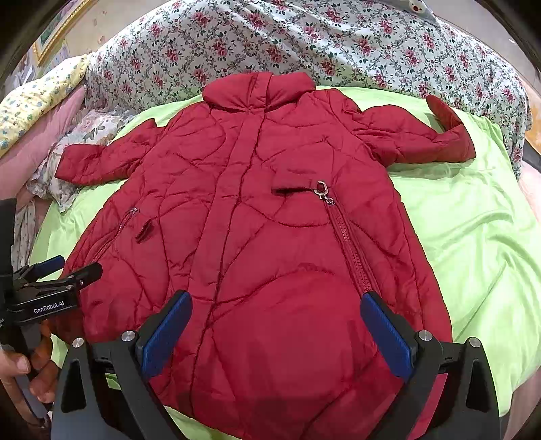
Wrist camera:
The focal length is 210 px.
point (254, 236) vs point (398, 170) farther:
Point (398, 170).
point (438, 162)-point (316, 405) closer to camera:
Point (316, 405).
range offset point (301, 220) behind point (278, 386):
102 mm.
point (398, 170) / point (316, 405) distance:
325 mm.
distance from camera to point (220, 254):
214 mm.
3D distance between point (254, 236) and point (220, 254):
41 mm.
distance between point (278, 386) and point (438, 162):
403 mm.
